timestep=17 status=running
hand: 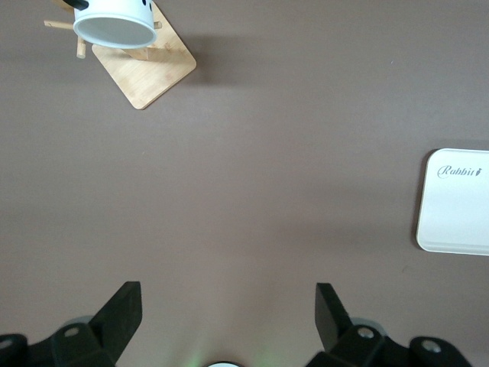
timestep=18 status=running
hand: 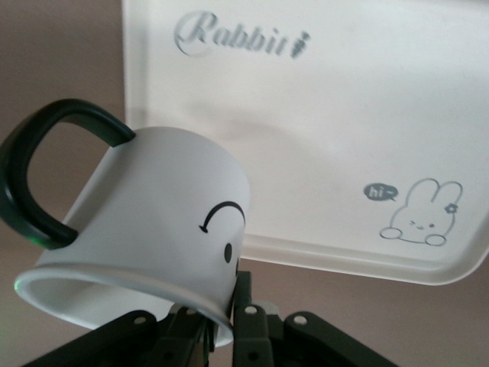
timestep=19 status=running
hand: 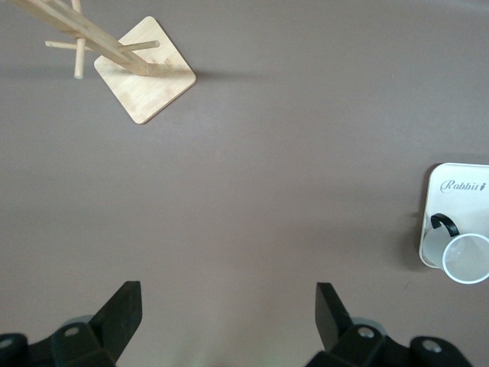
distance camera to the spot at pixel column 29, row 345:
104 mm.
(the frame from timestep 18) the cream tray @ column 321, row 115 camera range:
214 mm.
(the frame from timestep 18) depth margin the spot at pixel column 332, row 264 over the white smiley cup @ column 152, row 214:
158 mm.
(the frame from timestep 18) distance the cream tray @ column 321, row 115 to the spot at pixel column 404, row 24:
74 mm.
